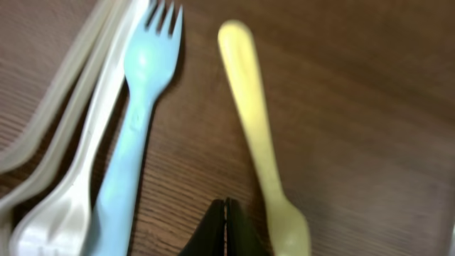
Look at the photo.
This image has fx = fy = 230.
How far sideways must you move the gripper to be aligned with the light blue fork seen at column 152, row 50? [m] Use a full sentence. To line the gripper up with the light blue fork seen at column 152, row 50, it needs to move 0.039 meters left.
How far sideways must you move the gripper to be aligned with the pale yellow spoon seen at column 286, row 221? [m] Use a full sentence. To line the gripper up with the pale yellow spoon seen at column 286, row 221, it needs to move 0.035 meters right.
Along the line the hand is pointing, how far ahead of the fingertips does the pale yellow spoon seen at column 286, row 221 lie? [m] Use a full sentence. The along-axis distance from the fingertips to the pale yellow spoon seen at column 286, row 221 works out to 0.025 meters.
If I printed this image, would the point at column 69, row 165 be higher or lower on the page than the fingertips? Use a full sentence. In the image, the point at column 69, row 165 appears higher than the fingertips.
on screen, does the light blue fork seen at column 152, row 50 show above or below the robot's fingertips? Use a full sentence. The light blue fork seen at column 152, row 50 appears above the robot's fingertips in the image.
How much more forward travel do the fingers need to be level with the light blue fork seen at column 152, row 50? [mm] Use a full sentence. Looking down the gripper's axis, the fingertips are behind the light blue fork seen at column 152, row 50 by 55 millimeters.
